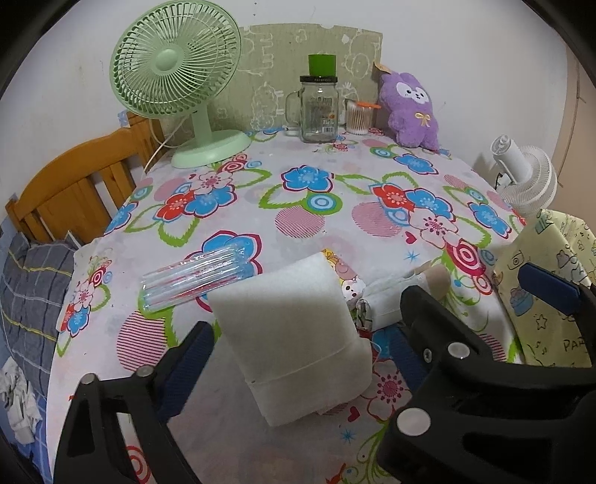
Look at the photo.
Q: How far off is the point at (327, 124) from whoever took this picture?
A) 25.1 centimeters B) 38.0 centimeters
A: B) 38.0 centimeters
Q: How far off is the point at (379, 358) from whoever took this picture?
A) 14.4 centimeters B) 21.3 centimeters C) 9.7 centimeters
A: A) 14.4 centimeters
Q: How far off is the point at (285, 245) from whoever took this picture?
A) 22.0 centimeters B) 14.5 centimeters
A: A) 22.0 centimeters
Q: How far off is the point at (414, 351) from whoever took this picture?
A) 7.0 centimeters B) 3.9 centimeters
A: A) 7.0 centimeters
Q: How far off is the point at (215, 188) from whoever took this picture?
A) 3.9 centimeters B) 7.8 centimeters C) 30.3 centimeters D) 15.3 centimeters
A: C) 30.3 centimeters
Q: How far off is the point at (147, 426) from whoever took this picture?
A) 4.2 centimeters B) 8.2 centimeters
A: A) 4.2 centimeters
